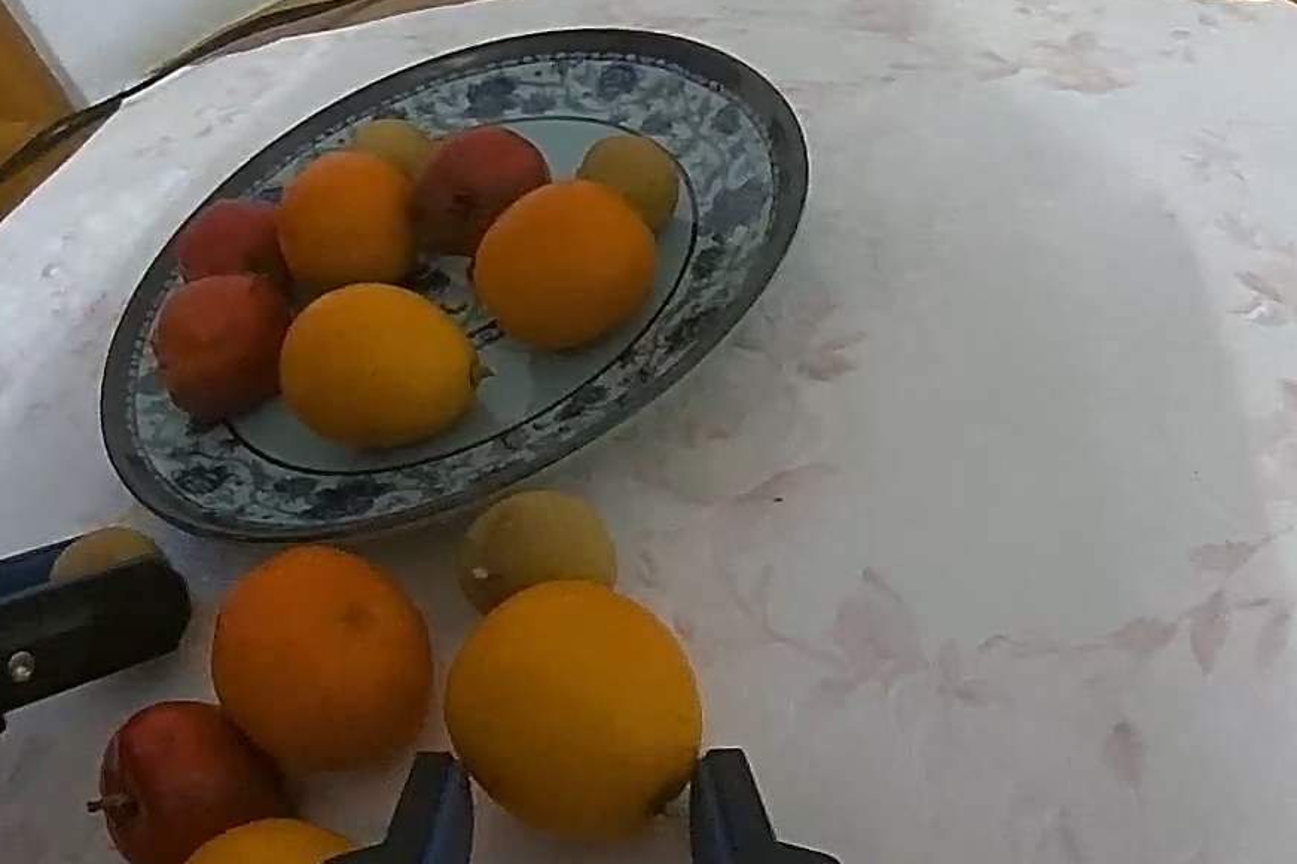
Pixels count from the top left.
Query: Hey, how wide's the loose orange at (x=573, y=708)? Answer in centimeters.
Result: 3.5 centimeters
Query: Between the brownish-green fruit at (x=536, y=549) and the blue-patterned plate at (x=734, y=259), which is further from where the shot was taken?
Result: the blue-patterned plate
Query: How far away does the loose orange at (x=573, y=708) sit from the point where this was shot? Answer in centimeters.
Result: 11.4 centimeters
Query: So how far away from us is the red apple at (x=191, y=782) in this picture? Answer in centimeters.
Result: 12.7 centimeters
